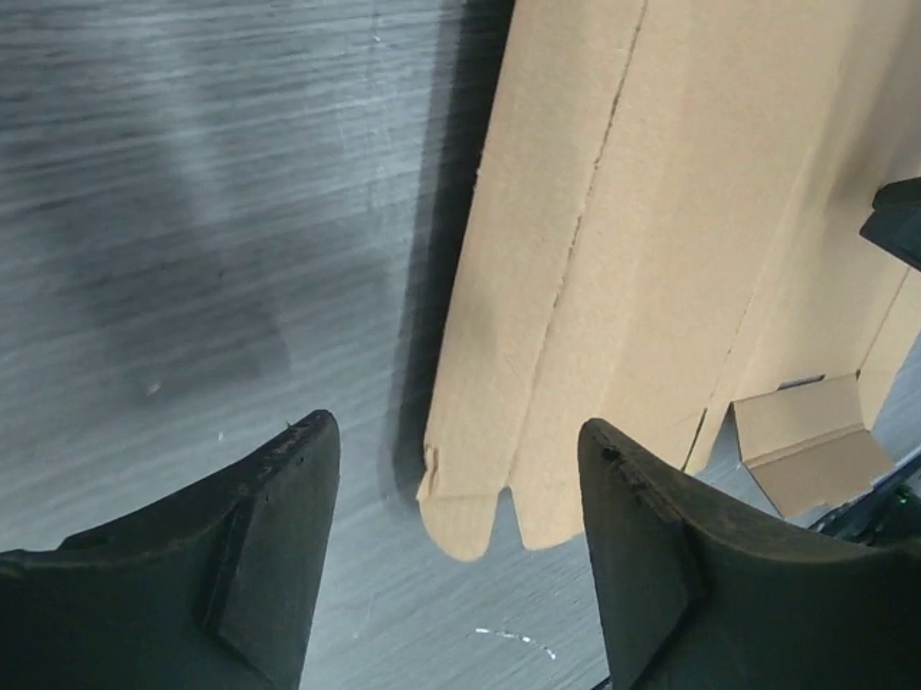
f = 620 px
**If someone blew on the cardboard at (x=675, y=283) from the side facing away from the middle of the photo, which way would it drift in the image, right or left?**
left

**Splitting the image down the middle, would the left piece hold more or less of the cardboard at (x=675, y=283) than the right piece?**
less

